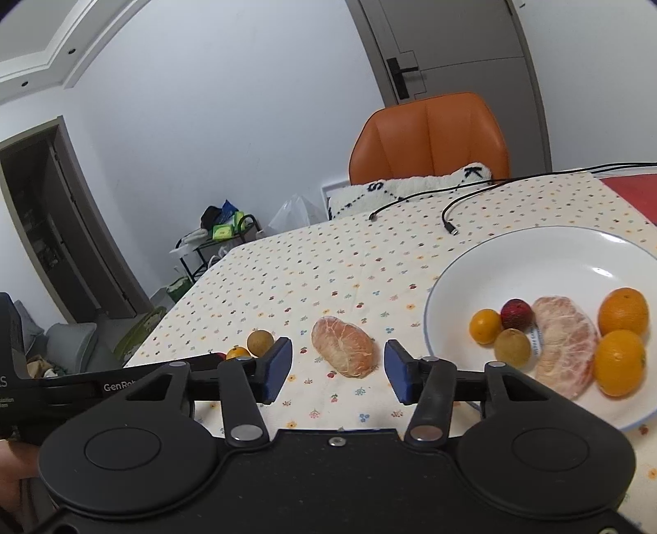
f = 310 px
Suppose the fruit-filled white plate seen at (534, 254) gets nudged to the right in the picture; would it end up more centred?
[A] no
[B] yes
A
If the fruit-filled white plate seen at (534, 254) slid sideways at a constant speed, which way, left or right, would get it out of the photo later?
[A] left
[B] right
A
